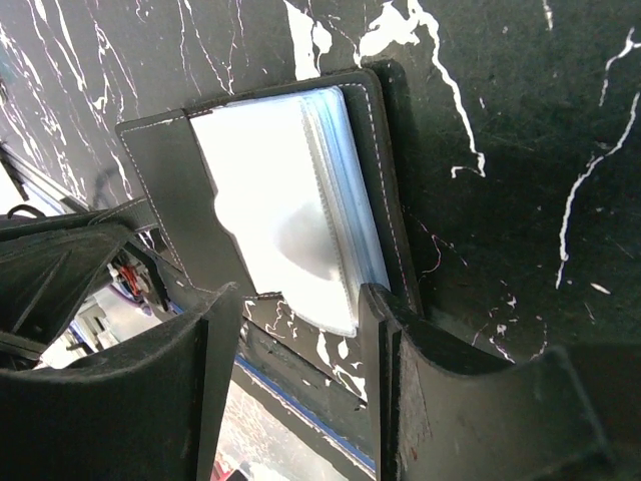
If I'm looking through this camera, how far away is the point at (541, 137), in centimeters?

9.5 cm

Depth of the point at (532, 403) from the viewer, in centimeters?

4.3 cm

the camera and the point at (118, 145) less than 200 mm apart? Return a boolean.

false

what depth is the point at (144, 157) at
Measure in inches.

8.0 in

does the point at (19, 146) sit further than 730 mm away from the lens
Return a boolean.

false

